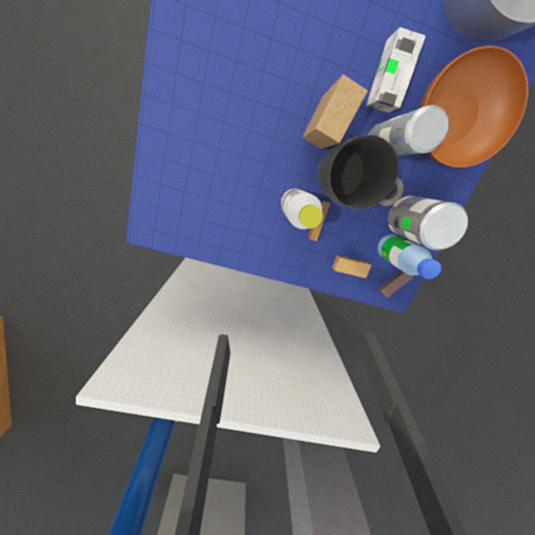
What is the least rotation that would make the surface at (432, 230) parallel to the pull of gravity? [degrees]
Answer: 90
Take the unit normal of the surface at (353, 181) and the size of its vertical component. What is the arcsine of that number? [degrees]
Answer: 89
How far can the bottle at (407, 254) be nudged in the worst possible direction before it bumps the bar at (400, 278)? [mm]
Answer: 35
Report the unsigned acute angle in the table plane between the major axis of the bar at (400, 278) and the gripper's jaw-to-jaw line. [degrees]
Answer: 42
